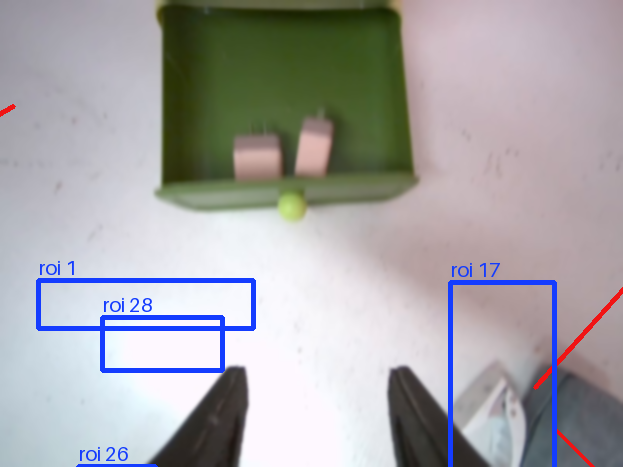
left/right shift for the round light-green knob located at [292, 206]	left by 0.026 metres
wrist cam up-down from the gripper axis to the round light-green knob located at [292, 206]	up by 0.014 metres
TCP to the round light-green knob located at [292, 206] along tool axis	0.129 metres
